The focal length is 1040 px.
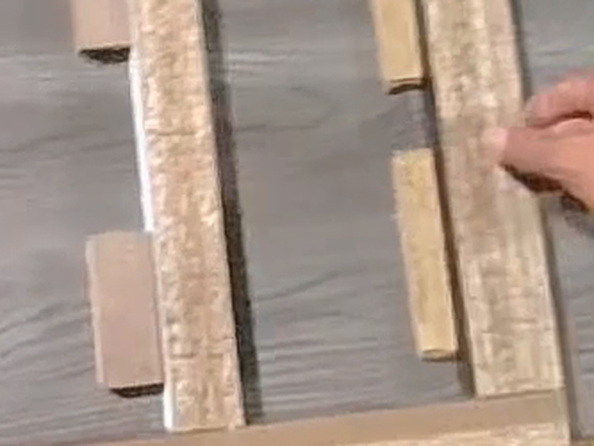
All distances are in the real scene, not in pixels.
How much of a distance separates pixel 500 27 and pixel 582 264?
0.476 ft

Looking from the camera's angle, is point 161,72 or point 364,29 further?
point 364,29

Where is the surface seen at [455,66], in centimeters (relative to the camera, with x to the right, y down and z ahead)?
(8.5, -8.7, 59.7)

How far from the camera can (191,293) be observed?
0.548 metres

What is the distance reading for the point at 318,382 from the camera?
586mm

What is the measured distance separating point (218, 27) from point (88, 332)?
0.599 ft

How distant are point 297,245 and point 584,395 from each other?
183mm

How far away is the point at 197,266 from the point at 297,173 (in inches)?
3.35

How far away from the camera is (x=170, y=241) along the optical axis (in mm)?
546

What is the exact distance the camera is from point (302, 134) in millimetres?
594

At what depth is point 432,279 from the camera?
600 mm

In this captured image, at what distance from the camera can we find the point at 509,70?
23.72 inches

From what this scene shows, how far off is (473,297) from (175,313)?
0.534 feet

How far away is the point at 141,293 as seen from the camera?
0.550 metres

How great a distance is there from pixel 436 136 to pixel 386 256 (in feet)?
0.235

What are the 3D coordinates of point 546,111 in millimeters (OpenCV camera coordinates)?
(129, -60, 585)

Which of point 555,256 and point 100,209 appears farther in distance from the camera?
point 555,256

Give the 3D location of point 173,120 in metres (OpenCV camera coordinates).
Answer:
(-0.065, -0.054, 0.546)

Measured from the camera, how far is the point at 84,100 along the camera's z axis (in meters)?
0.558

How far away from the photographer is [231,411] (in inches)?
21.65
